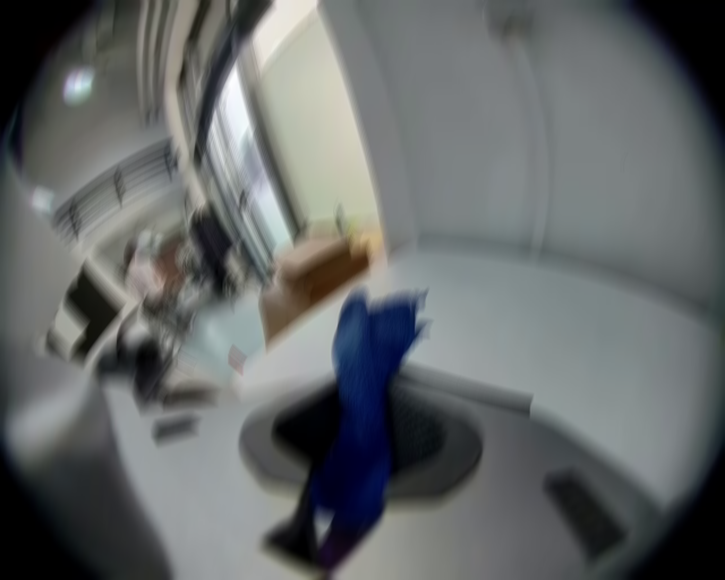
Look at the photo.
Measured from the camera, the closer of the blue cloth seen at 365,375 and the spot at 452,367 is the blue cloth seen at 365,375.
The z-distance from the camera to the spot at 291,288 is 40.5 centimetres.
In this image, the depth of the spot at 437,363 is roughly 15.2 centimetres.
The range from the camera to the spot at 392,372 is 9.7 centimetres.
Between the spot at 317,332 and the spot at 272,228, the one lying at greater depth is the spot at 272,228.
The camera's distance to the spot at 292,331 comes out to 25.8 centimetres.
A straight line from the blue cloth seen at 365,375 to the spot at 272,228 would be 180.6 centimetres long.
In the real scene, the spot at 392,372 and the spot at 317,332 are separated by 16.6 centimetres, point to point.
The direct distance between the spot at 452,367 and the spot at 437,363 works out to 1.5 centimetres.
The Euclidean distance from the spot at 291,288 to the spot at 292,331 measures 17.6 centimetres.
